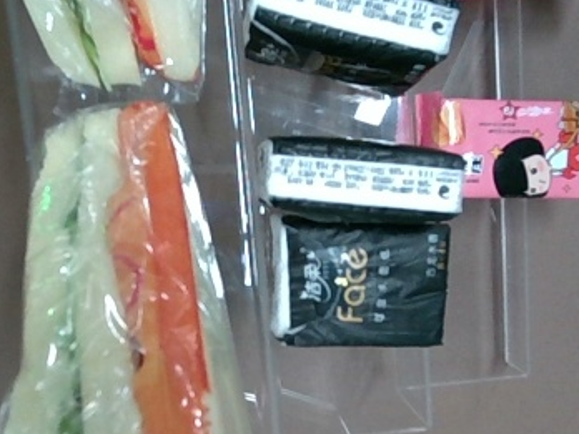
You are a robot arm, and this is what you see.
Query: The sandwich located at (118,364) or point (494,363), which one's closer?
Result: The sandwich located at (118,364).
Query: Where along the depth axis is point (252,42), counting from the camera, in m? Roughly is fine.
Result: Around 0.25 m.
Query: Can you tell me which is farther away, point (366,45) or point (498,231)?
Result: Point (498,231).
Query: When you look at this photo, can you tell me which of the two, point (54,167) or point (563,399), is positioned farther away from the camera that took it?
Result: Point (563,399).
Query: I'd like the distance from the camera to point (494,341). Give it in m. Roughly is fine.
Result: Around 0.40 m.
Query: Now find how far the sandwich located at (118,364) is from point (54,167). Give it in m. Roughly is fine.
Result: Around 0.08 m.
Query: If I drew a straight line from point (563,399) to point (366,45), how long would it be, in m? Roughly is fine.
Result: Around 0.29 m.
